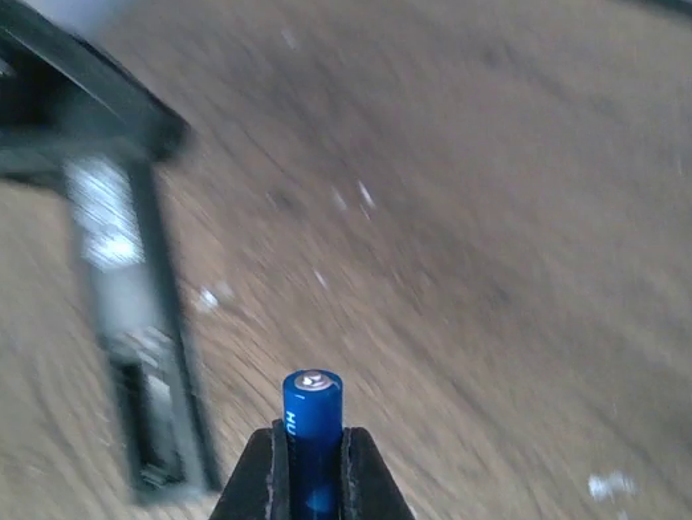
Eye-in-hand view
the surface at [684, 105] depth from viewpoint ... 35 cm
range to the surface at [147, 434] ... 17 cm
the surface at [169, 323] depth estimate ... 17 cm
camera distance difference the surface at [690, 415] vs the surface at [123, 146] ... 10 cm
